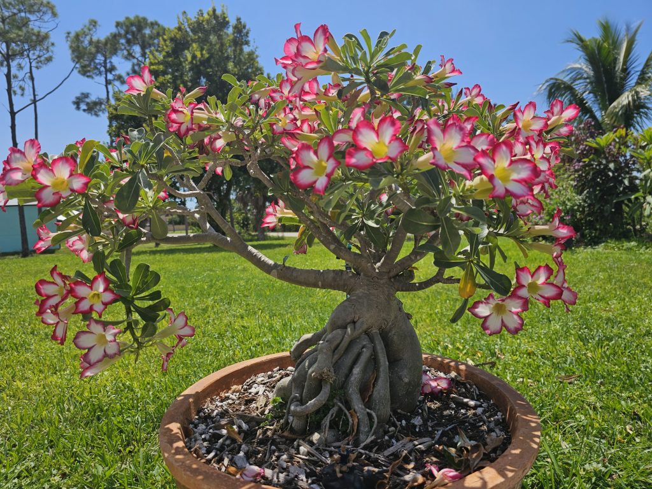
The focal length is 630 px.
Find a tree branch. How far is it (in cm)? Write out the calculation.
Pixel: (266, 263)
Endpoints: (146, 233), (352, 286)
Apparent span = sqrt((352 - 146)^2 + (286 - 233)^2) = 213 px
Actual span: about 27.6 cm
Depth = focal length * actual span / apparent span = 630 * 27.6 / 213 = 81.6 cm
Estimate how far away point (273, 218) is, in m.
0.85
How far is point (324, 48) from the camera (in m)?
0.74
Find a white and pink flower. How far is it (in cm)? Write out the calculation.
Pixel: (507, 171)
Endpoints: (482, 151), (531, 191)
Apparent span = sqrt((531 - 482)^2 + (191 - 151)^2) = 63 px
Actual span: about 7.0 cm
Depth = focal length * actual span / apparent span = 630 * 7.0 / 63 = 70.0 cm
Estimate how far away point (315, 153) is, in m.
0.71
